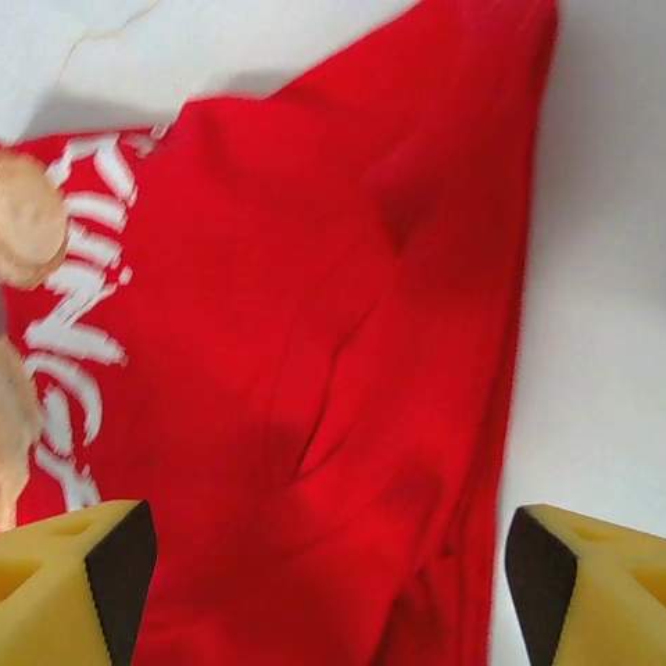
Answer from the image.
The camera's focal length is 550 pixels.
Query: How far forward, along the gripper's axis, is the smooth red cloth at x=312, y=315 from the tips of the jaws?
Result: Approx. 3.9 in.
